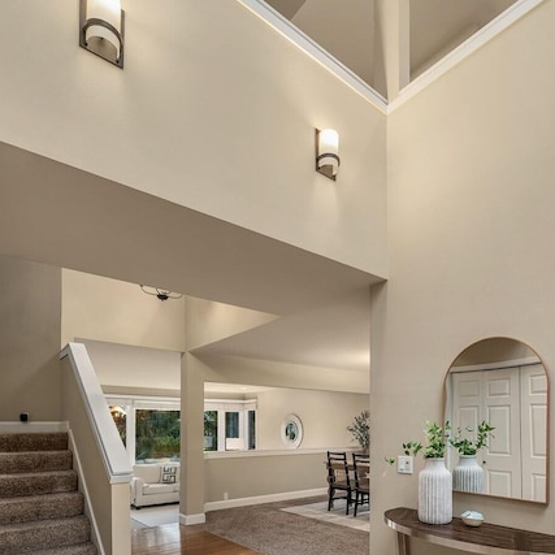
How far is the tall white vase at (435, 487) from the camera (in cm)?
285.9
